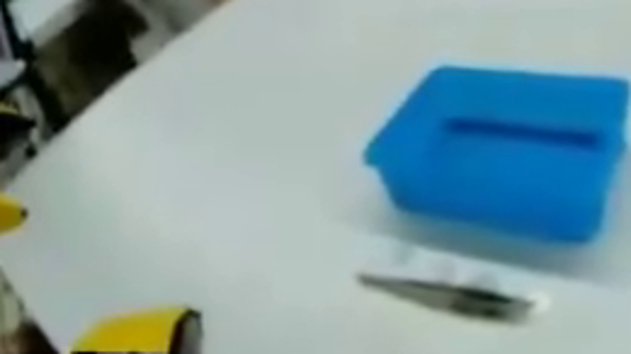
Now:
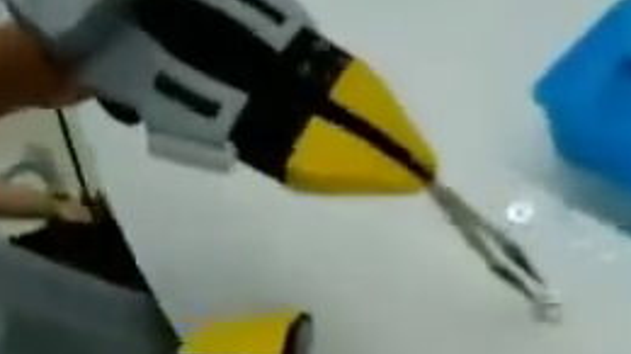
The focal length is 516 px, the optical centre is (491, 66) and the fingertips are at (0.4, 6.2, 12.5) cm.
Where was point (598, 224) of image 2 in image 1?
[438, 253]
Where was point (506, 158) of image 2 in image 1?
[346, 216]
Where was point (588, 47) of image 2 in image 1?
[407, 113]
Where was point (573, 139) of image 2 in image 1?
[405, 190]
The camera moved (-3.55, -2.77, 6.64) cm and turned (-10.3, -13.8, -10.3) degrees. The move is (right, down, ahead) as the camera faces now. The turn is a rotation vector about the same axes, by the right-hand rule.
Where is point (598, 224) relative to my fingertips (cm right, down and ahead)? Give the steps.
Match in image 1: (438, 253)
Lens distortion: small
With the camera's turn undone = (438, 253) rotated by (10.3, 13.8, 10.3) degrees = (539, 152)
Disparity in y = 152 - 224 = -72 px
Pixels from centre = 152 - 66 = 86 px
Depth = (focal length * move down - pixels from centre * move ahead) / disparity = (516 * (-2.77) - 86 * 6.64) / (-72) = (-1429.32 - 571.04) / (-72) = -2000.36 / (-72) = 27.8 cm
Right of the camera ~ 6.0 cm
Down from the camera ~ 9.0 cm
Offset = (right, down, depth) - fingertips = (6.0, 9.0, 27.8) - (0.4, 6.2, 12.5) = (5.6, 2.8, 15.3) cm
Between the fingers? no
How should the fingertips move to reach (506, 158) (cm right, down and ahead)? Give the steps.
Match in image 1: (346, 216)
Lens distortion: too large to triangulate
Estimated depth ~ 33.6 cm
Right of the camera = (x - centre x) * depth / focal length = (506 - 491) * 33.6 / 516 = 1.0 cm
Down from the camera = (y - centre y) * depth / focal length = (158 - 66) * 33.6 / 516 = 6.0 cm
Offset = (right, down, depth) - fingertips = (1.0, 6.0, 33.6) - (0.4, 6.2, 12.5) = (0.6, -0.2, 21.1) cm
Between the fingers? no
